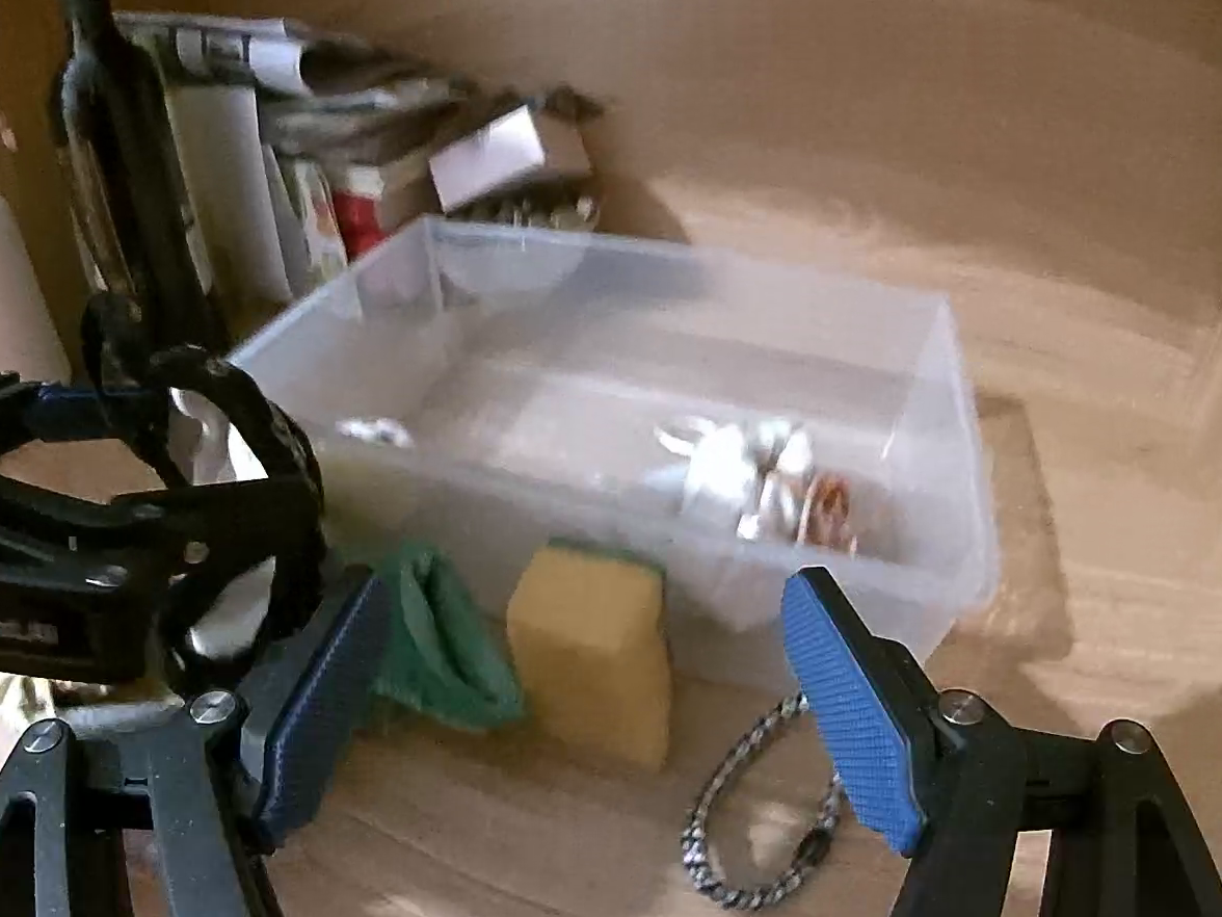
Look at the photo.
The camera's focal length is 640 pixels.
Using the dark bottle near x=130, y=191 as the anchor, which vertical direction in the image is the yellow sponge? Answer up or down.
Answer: down
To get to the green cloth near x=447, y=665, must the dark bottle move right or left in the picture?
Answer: right
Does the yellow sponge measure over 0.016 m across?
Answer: yes
